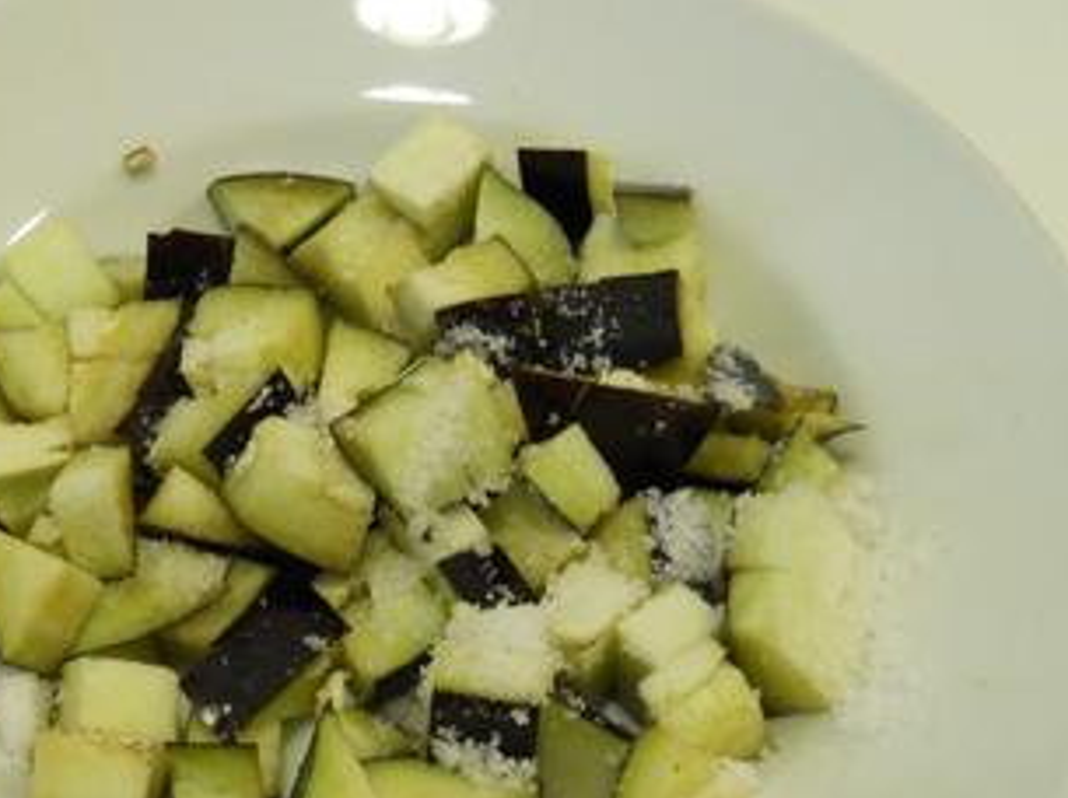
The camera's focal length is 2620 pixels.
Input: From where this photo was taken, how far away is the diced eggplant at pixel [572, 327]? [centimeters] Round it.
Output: 42 cm.
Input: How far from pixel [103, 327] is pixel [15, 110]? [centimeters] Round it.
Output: 5 cm.
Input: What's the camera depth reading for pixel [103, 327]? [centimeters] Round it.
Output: 43 cm.
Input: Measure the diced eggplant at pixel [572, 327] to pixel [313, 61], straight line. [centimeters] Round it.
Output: 7 cm.
